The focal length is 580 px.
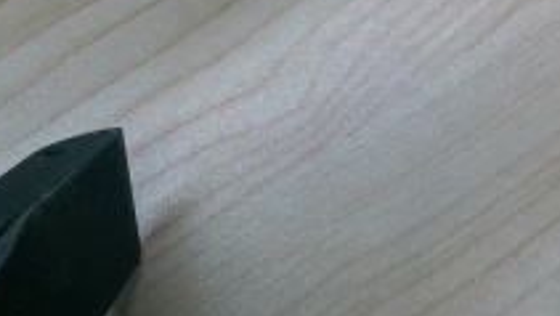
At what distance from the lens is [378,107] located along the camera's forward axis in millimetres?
148

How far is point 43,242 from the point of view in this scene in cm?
7.8

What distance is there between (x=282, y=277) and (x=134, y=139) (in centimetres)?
5.3

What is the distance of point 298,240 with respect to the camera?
0.446 ft

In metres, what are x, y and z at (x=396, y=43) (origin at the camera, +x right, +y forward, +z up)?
(0.032, 0.155, 0.031)

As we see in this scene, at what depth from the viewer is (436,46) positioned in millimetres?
153

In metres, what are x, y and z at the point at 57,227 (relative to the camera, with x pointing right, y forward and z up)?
(-0.029, 0.080, -0.009)

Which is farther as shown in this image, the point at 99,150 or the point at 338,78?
the point at 338,78

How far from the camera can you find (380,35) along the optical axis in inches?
6.15

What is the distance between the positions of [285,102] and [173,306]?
0.06 metres

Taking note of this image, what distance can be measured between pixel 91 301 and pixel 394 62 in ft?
0.32

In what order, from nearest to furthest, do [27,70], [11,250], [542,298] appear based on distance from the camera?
1. [11,250]
2. [542,298]
3. [27,70]

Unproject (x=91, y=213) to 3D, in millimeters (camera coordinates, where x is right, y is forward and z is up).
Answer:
(-27, 89, -8)

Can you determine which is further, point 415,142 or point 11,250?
point 415,142

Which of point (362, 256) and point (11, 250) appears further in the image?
point (362, 256)

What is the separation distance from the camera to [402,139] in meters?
0.14

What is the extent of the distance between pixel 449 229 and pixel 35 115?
0.11 m

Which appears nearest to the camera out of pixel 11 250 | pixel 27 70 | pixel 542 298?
pixel 11 250

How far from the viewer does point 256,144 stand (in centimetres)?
14.7

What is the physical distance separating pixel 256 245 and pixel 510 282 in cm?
5.9

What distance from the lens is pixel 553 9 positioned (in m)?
0.15

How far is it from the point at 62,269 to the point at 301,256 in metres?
0.06

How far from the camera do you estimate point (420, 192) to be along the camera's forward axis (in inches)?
5.39
